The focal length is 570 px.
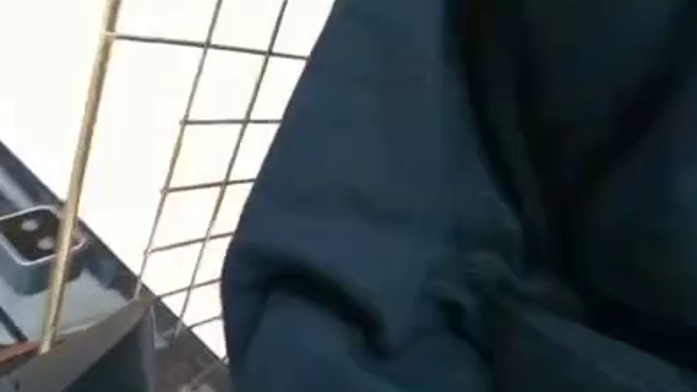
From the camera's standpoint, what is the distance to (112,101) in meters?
0.326

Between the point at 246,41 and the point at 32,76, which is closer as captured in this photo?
the point at 246,41

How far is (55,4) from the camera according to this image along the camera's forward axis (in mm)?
334

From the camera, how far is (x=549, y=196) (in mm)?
122

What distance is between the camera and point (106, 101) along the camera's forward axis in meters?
0.329

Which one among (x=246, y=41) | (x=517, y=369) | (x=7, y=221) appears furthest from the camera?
(x=7, y=221)

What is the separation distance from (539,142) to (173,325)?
10.84 inches

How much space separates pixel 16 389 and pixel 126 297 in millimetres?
305

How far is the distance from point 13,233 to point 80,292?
57 millimetres

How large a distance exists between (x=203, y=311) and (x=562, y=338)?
0.877 feet

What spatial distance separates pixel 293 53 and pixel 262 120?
0.036 m

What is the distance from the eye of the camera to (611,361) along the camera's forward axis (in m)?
0.081

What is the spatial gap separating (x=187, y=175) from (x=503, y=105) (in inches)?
8.72

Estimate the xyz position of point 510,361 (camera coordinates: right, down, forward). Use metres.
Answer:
(0.028, 0.029, 0.101)

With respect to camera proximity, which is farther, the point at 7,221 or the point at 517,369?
the point at 7,221

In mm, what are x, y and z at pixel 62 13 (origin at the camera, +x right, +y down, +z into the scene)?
(-173, -111, 332)

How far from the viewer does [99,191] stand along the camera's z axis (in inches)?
13.68

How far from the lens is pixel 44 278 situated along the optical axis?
1.063 feet

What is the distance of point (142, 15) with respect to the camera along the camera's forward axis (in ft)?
0.993

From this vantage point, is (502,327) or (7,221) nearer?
(502,327)

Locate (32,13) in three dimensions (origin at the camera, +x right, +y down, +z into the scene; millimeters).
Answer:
(-200, -116, 345)

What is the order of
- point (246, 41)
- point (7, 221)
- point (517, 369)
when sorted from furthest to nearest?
1. point (7, 221)
2. point (246, 41)
3. point (517, 369)

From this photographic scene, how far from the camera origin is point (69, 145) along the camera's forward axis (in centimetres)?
35.3
